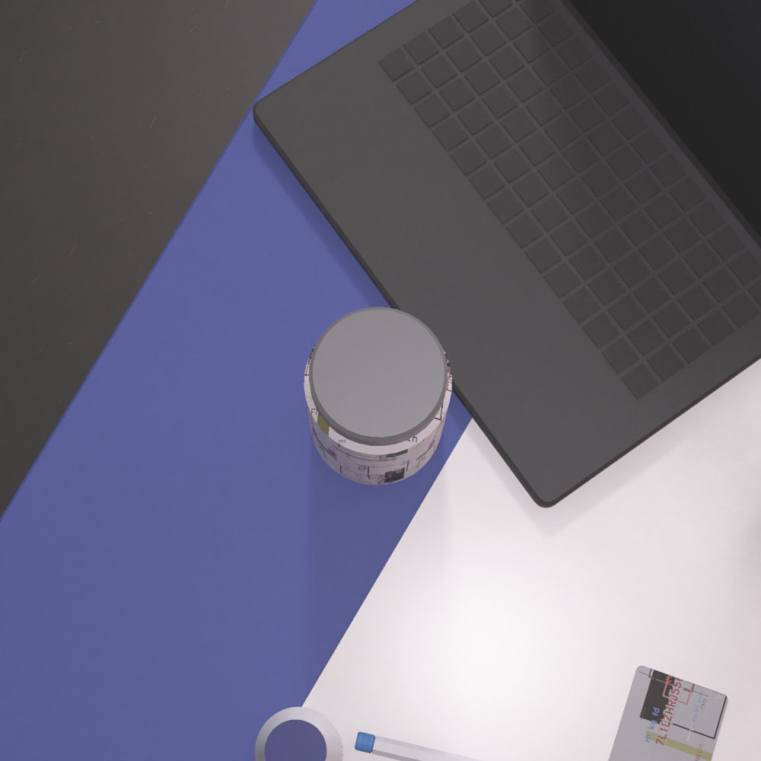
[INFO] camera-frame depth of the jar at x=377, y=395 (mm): 752
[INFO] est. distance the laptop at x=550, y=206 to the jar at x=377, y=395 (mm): 204
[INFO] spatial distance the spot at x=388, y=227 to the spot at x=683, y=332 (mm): 187
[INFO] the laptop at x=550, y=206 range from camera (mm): 886
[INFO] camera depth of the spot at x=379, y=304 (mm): 885
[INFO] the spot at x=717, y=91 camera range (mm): 832
